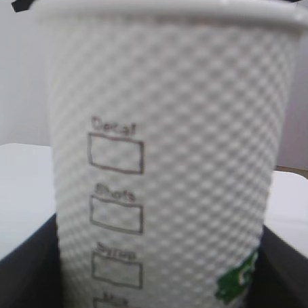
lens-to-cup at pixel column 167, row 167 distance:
69 mm
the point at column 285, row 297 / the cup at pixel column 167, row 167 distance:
39 mm
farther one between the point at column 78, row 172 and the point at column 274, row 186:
the point at column 274, row 186
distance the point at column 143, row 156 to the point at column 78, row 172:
17 mm
